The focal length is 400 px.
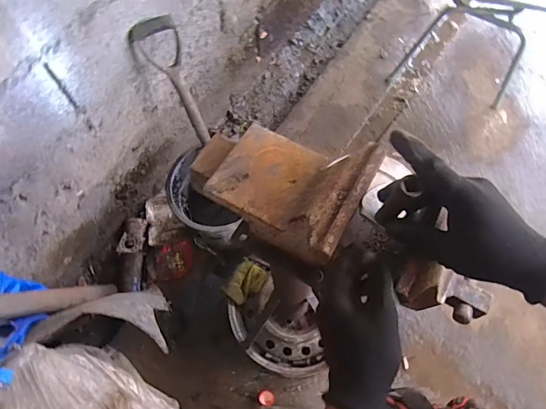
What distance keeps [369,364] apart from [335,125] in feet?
4.378

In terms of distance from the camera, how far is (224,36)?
52.90 inches

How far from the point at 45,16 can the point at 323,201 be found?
692 mm

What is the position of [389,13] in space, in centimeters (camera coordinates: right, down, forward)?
(51.2, -84.2, 176.4)

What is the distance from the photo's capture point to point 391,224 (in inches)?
15.81

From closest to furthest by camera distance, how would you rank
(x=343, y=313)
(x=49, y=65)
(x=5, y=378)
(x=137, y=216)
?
(x=343, y=313), (x=5, y=378), (x=49, y=65), (x=137, y=216)

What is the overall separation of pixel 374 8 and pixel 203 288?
4.666ft

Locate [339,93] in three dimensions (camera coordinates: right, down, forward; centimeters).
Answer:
(27.2, -45.0, 163.2)

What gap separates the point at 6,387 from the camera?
27.50 inches

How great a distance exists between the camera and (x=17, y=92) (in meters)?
0.801

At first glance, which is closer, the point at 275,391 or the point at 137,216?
the point at 275,391

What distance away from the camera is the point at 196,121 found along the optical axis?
113.8 cm

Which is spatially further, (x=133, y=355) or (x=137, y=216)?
(x=137, y=216)

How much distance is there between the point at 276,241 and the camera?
1.868ft

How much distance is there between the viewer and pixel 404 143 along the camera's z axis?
358 millimetres

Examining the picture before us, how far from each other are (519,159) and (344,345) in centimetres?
144.7

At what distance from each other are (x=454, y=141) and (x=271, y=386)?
109.7 centimetres

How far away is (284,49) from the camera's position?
175.9 cm

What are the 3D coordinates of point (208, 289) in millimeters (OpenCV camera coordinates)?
(-210, 277, 1313)

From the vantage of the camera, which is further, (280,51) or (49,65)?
(280,51)

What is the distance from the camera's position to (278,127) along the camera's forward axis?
155.9cm

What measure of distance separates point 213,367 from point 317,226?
991mm

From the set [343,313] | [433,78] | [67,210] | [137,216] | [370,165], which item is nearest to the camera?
[343,313]
